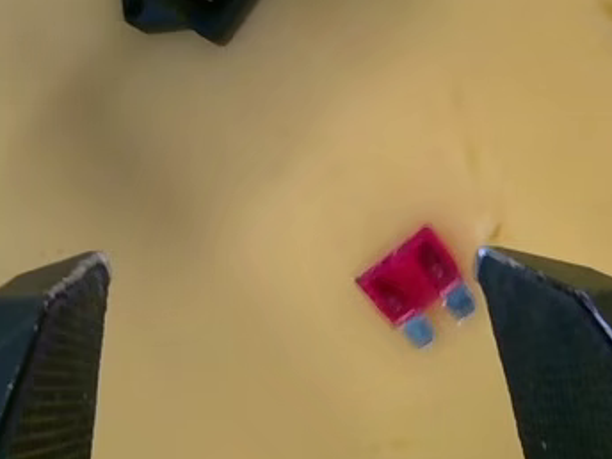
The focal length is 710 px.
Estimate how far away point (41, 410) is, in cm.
7.1
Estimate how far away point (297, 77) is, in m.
0.162
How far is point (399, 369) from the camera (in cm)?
14.0
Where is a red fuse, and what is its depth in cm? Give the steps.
Location: (417, 274)
Edge pixels: (386, 316), (456, 264)
Size in pixels = √((456 − 386)² + (316 − 264)²) = 87 px
True size ≈ 1.8 cm
Depth = focal length × true size ÷ size in pixels = 710 × 1.8 ÷ 87 = 14.7 cm
